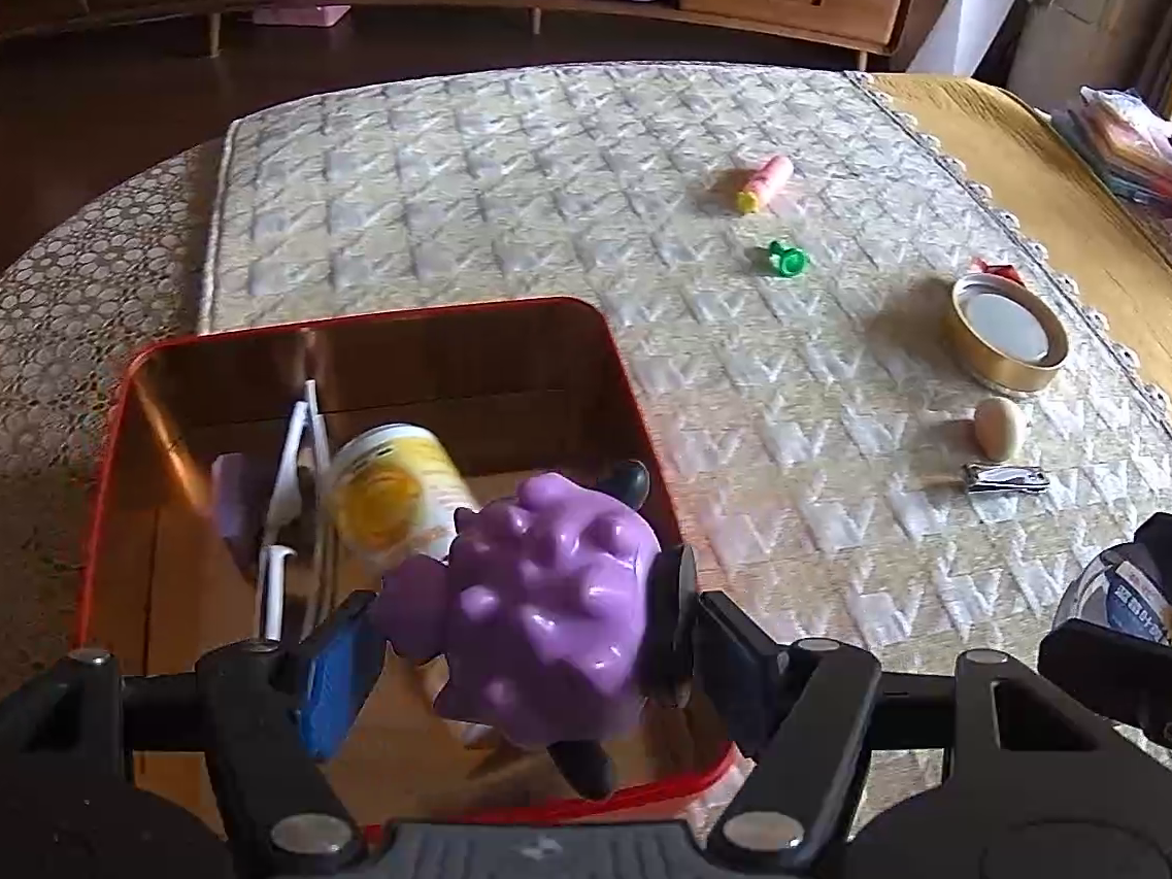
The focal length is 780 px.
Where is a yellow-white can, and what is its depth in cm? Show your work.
Pixel: (399, 491)
Edges: (336, 536), (452, 463)
Size in pixels = √((452 - 336)² + (536 - 463)²) = 137 px
Physical size ≈ 4.5 cm
Depth = focal length × physical size / size in pixels = 780 × 4.5 / 137 = 25.6 cm
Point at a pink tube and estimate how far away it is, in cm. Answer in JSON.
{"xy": [764, 181], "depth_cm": 43.6}
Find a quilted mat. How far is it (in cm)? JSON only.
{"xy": [547, 208], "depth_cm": 42.8}
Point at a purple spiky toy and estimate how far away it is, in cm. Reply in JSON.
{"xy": [547, 621], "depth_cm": 11.7}
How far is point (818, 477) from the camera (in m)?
0.32
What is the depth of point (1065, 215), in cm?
48.7
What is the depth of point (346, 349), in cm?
28.5
